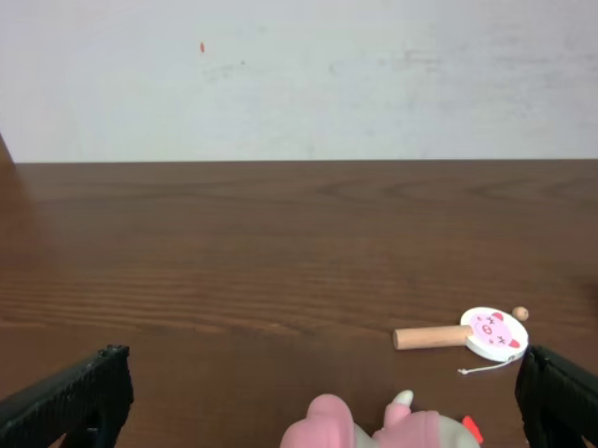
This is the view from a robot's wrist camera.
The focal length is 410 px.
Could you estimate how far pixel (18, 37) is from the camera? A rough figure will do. 57 cm
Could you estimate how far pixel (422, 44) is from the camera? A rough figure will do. 51 cm
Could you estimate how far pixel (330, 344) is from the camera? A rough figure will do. 31 cm
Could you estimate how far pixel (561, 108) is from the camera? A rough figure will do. 53 cm
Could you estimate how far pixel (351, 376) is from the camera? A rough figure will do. 29 cm
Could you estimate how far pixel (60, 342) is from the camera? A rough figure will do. 33 cm
